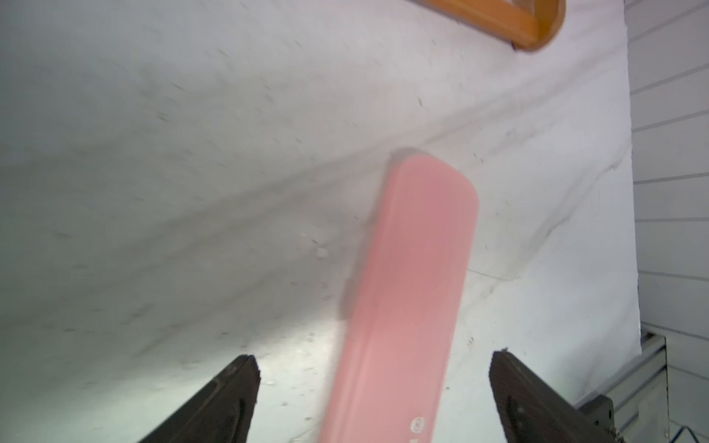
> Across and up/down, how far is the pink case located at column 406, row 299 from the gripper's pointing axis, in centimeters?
right 2.9, then down 3.8
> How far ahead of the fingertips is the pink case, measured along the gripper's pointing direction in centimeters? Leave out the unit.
7.2
